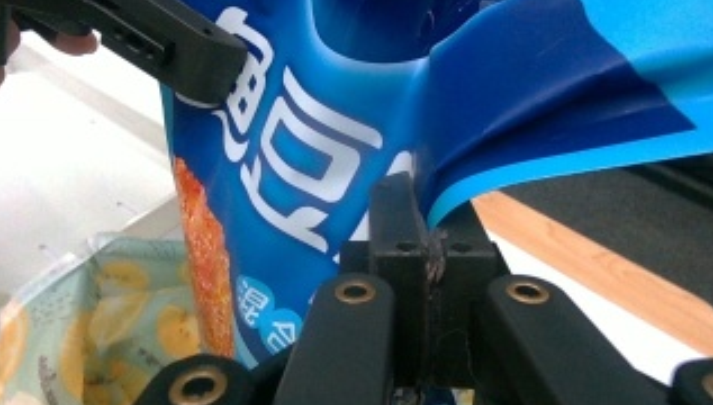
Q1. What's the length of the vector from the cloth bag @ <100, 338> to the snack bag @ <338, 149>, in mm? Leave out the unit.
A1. 196

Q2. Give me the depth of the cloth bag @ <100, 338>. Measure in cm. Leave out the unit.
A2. 25.1

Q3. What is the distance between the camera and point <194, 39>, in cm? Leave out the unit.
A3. 13.7

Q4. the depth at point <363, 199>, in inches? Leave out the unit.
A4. 4.8

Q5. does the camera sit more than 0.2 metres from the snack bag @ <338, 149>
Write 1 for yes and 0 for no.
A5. 0

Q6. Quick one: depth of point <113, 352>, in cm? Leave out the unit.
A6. 26.3

